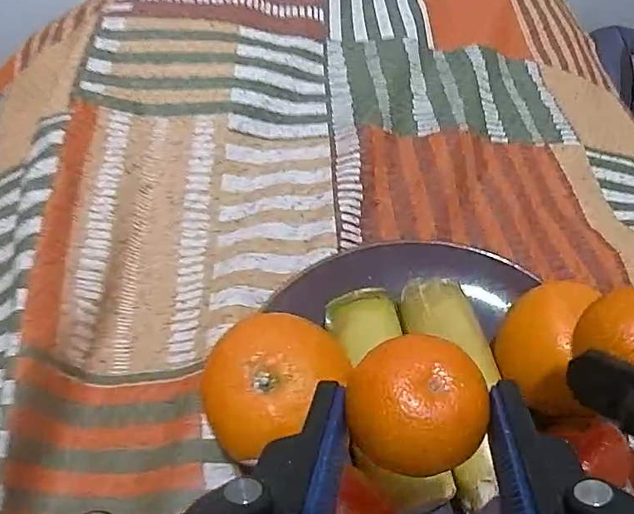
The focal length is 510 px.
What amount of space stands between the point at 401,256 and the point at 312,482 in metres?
0.207

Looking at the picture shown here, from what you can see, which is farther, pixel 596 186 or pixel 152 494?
pixel 596 186

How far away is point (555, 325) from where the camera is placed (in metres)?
0.201

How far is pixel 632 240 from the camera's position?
0.314 m

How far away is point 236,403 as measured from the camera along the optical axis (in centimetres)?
18.3

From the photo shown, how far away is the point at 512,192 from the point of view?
348 millimetres

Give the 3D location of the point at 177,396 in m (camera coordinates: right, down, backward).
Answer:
(-0.072, 0.068, -0.243)

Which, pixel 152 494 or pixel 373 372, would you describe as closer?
pixel 373 372

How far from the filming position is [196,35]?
382mm

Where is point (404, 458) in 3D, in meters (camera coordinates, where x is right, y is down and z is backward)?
(0.017, 0.043, -0.102)

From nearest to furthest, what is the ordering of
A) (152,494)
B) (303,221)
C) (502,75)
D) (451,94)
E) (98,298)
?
(152,494) → (98,298) → (303,221) → (451,94) → (502,75)

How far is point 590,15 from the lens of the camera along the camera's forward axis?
4.277 ft

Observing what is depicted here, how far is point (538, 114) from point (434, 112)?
0.106 m

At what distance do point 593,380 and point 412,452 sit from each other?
0.062 meters

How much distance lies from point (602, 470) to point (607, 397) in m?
0.081

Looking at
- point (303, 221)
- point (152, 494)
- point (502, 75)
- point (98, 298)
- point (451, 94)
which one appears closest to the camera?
point (152, 494)

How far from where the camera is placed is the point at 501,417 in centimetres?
9.6

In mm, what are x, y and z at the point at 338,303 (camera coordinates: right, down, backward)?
(10, 22, -242)

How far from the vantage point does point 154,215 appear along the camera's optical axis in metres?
0.319

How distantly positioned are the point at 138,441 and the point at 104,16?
33.7cm

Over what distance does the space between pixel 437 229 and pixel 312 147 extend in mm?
111

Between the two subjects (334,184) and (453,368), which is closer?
(453,368)

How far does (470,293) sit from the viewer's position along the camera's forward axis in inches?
10.52
